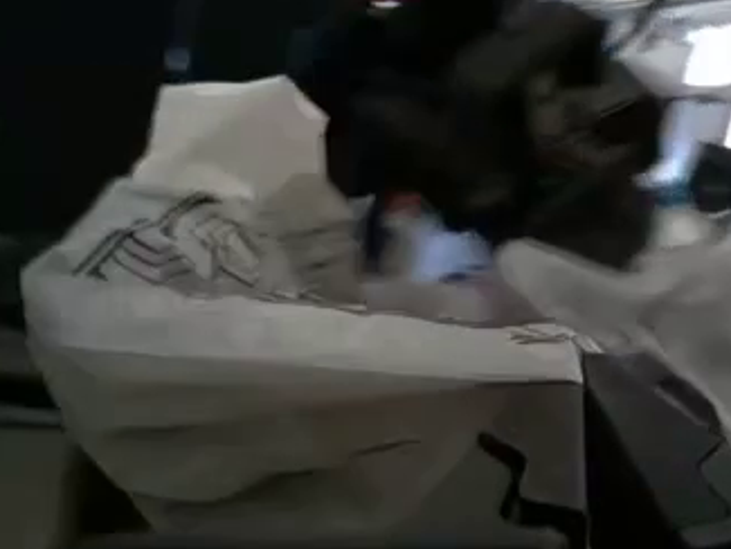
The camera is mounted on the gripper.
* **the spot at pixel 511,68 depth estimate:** 9.6 inches
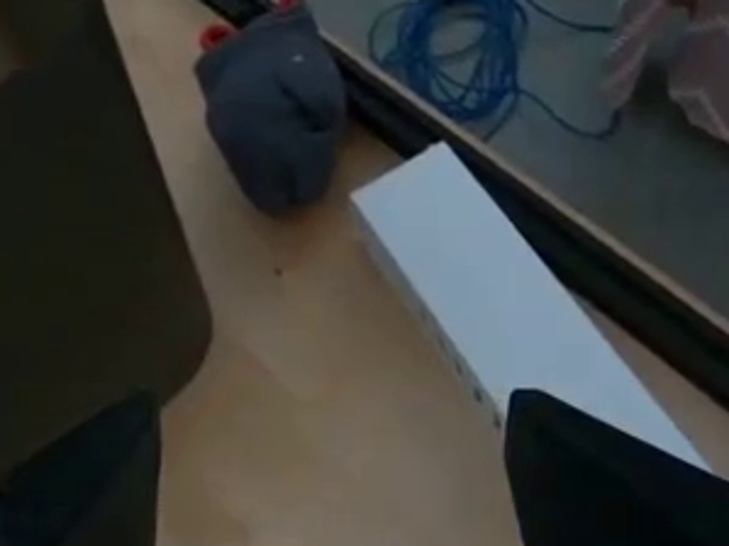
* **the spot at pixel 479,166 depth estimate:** 15.8 inches
